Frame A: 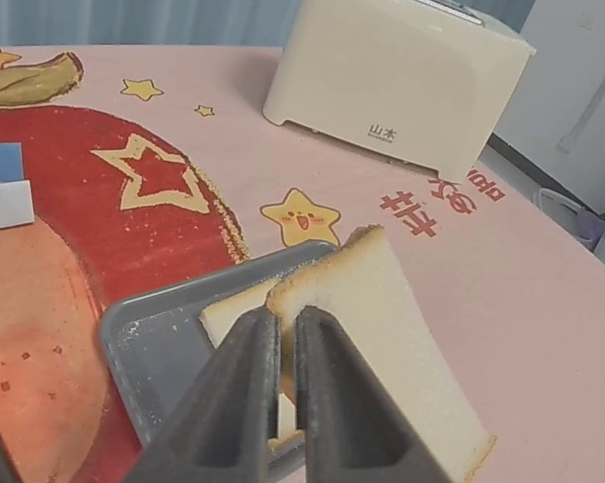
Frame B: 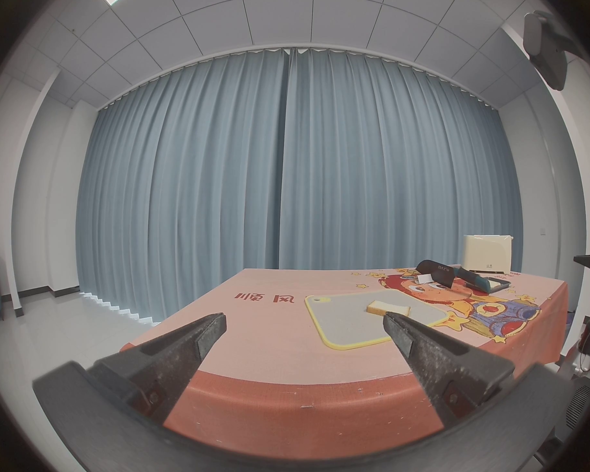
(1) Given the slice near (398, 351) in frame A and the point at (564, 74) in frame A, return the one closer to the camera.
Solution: The slice near (398, 351) in frame A.
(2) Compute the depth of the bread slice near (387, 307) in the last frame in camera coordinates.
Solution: 28.5cm.
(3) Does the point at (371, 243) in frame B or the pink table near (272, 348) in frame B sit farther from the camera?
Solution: The point at (371, 243) in frame B.
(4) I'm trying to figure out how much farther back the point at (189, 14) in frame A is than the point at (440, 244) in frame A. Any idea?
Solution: 56.3cm.
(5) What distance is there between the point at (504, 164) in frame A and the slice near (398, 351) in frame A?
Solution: 257.9cm.
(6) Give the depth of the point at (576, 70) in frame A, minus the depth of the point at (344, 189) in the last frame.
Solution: 70.9cm.
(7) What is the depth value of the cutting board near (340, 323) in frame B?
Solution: 26.3cm.
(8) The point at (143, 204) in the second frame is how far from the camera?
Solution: 122.7cm.
